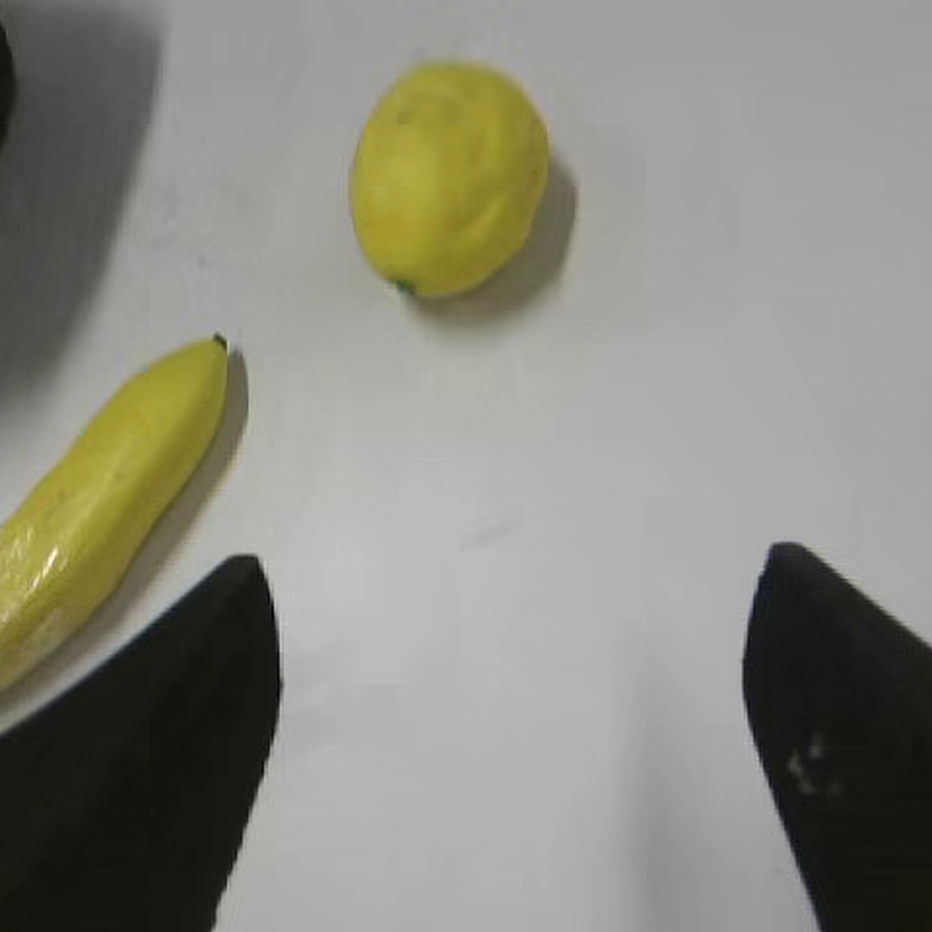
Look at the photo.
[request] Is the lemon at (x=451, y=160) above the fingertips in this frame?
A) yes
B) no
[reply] A) yes
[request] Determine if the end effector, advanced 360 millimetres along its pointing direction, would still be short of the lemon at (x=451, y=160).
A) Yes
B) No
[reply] B) No
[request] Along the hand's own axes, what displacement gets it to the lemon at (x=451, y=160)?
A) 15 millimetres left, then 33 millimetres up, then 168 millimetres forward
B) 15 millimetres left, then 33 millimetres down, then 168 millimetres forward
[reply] A) 15 millimetres left, then 33 millimetres up, then 168 millimetres forward
